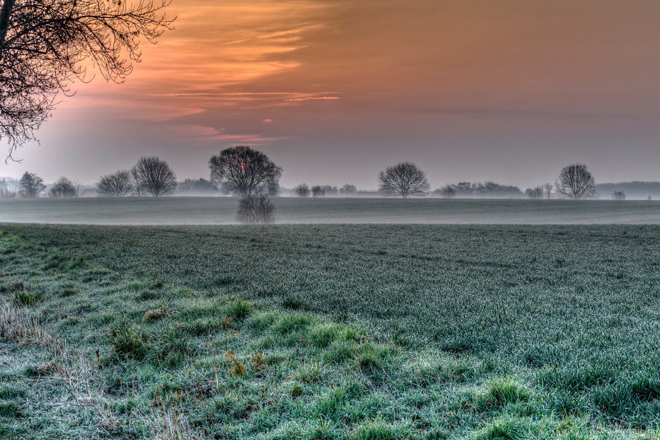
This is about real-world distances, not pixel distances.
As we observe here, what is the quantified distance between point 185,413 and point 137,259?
12444mm

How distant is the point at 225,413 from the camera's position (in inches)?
277

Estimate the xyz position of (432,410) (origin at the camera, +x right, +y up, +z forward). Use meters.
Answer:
(1.03, -1.95, 6.70)

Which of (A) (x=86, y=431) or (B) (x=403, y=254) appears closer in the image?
(A) (x=86, y=431)

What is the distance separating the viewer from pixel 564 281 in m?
16.8

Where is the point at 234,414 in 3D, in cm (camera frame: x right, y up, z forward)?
(-107, -215, 699)

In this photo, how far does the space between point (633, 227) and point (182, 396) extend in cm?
3719

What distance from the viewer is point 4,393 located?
7594 millimetres

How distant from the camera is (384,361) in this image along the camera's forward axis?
8182 millimetres

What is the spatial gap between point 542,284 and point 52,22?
1780 centimetres

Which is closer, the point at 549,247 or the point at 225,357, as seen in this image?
the point at 225,357

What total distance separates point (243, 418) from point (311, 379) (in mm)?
1135

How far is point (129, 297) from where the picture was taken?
42.0ft

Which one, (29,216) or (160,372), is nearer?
(160,372)

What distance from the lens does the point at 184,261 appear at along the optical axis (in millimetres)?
18671

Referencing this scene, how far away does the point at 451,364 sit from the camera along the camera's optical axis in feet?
26.2

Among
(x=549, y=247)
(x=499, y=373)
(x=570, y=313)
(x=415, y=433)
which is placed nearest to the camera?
(x=415, y=433)

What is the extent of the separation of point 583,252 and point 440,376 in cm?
1948

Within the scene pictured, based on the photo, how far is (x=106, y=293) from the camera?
1332cm

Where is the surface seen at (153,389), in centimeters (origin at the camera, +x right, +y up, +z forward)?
(-221, -210, 769)

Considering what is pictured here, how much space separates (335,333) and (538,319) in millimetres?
3967

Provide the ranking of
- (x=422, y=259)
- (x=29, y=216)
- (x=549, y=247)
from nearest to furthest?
(x=422, y=259), (x=549, y=247), (x=29, y=216)

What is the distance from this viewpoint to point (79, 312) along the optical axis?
39.3 ft
